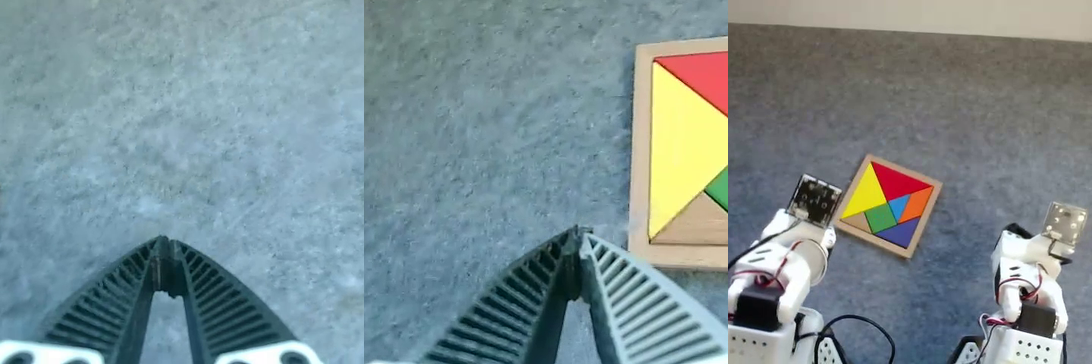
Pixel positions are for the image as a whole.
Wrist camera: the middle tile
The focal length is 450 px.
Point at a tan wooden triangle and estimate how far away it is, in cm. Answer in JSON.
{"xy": [703, 225], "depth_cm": 19.8}
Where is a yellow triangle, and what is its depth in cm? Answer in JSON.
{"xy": [689, 147], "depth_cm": 21.3}
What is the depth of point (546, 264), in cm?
11.5
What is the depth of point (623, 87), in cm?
24.6
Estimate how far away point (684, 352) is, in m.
0.081
